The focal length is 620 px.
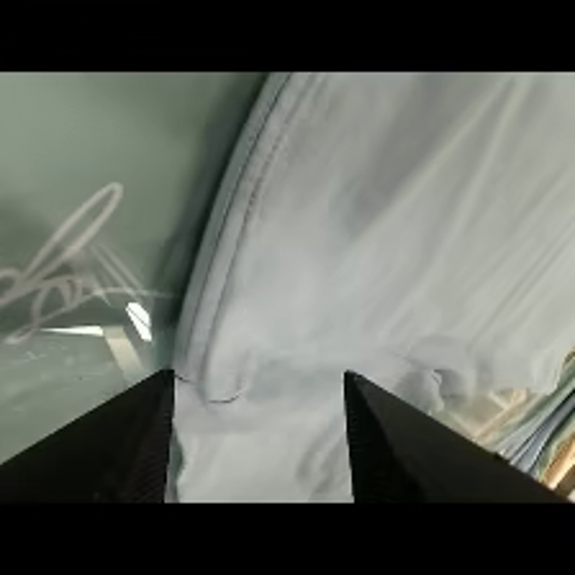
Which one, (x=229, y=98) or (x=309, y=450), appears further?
(x=309, y=450)

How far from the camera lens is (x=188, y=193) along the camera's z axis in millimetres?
160

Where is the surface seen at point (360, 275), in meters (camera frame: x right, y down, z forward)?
(0.038, -0.009, 0.255)

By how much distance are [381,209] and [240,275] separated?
6.7cm

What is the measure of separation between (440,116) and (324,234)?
0.060 meters

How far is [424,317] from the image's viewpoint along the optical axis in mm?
327

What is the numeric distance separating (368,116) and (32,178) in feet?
0.354

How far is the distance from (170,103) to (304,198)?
0.214 feet

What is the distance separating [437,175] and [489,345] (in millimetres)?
228

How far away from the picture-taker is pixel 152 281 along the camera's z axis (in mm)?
171

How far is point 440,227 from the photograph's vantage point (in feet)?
0.901

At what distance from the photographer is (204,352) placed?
8.05 inches

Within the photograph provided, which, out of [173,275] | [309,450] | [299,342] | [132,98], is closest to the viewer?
[132,98]

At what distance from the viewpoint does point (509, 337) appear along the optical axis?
18.12 inches

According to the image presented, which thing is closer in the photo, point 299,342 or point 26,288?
point 26,288

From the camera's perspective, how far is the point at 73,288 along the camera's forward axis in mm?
154

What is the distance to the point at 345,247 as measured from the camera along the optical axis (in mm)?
231

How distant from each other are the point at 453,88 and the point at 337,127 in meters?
0.057

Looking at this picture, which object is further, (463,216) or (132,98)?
(463,216)

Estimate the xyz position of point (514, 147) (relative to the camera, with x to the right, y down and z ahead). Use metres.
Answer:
(0.111, -0.067, 0.277)

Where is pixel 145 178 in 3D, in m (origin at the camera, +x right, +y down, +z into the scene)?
(-0.029, -0.029, 0.148)

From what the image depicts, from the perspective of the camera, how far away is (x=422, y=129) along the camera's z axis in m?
0.217

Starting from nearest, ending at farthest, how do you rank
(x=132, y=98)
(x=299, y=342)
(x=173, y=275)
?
(x=132, y=98) < (x=173, y=275) < (x=299, y=342)
